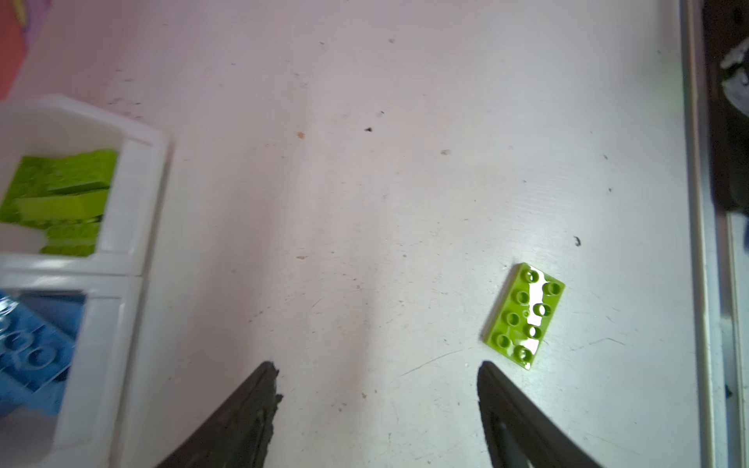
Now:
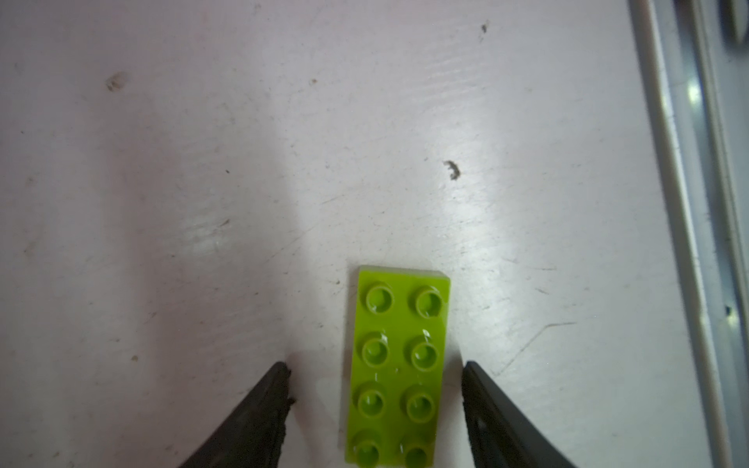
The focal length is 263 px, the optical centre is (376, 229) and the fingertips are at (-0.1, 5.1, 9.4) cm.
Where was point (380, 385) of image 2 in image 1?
[518, 314]
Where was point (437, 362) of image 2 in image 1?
[548, 320]
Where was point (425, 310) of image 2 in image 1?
[551, 291]
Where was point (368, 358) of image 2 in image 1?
[518, 299]
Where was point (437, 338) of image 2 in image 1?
[551, 308]
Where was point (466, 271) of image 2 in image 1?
[571, 290]
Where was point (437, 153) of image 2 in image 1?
[571, 231]
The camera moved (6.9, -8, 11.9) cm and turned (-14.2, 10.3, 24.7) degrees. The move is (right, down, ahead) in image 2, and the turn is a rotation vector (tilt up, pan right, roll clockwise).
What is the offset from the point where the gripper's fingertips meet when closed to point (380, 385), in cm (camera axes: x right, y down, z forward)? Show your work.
Same point in image 1: (518, 314)
Lens distortion: small
With the camera's turn undone = (518, 314) rotated by (14.2, -10.3, -24.7) degrees = (467, 194)
Disparity in y = 194 - 385 = -191 px
Pixels from centre = 194 - 229 = -35 px
Depth = (focal length * move down - pixels from centre * move ahead) / disparity = (263 * (-8) - (-35) * 11.9) / (-191) = (-2104 - (-416.5)) / (-191) = -1687.5 / (-191) = 8.8 cm
Right of the camera ~ 0.1 cm
Down from the camera ~ 4.9 cm
Offset = (right, down, depth) - fingertips = (0.1, 4.9, 8.8) - (-0.1, 5.1, 9.4) = (0.2, -0.2, -0.6) cm
Between the fingers? yes
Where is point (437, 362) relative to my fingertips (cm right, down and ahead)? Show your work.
Same point in image 1: (548, 320)
Lens distortion: small
With the camera's turn undone = (548, 320) rotated by (14.2, -10.3, -24.7) degrees = (492, 188)
Disparity in y = 188 - 362 = -174 px
Pixels from centre = 188 - 229 = -41 px
Depth = (focal length * move down - pixels from centre * move ahead) / disparity = (263 * (-8) - (-41) * 11.9) / (-174) = (-2104 - (-487.9)) / (-174) = -1616.1 / (-174) = 9.3 cm
Right of the camera ~ 2.2 cm
Down from the camera ~ 4.4 cm
Offset = (right, down, depth) - fingertips = (2.2, 4.4, 9.3) - (-0.1, 5.1, 9.4) = (2.3, -0.7, -0.1) cm
Between the fingers? maybe
